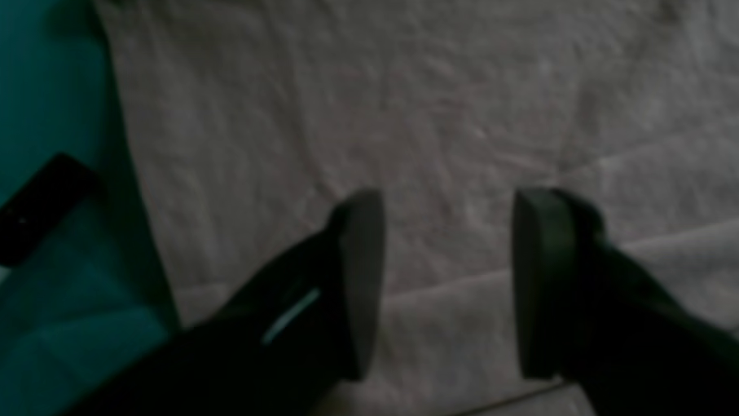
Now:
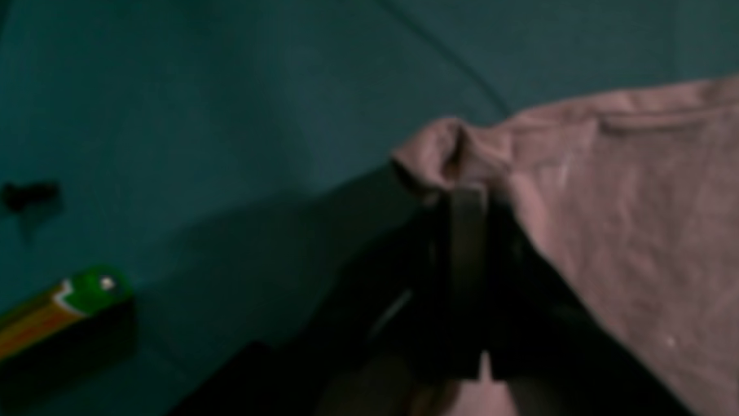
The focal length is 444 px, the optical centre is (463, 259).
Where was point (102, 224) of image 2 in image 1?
out of view
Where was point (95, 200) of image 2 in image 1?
out of view
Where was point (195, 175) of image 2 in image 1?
[39, 28]
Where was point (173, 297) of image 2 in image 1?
[15, 131]
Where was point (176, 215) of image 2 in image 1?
[21, 62]
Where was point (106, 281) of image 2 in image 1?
out of view
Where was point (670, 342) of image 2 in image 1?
[479, 132]
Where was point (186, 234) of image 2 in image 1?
[28, 76]
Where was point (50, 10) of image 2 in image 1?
out of view
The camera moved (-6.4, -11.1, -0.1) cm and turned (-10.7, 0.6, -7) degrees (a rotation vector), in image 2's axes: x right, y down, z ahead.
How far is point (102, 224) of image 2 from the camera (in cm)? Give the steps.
Match in image 1: out of view, so can't triangulate
Estimated depth ≈ 14.6 cm
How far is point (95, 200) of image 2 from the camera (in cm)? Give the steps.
Match in image 1: out of view, so can't triangulate
Estimated depth ≈ 14.5 cm
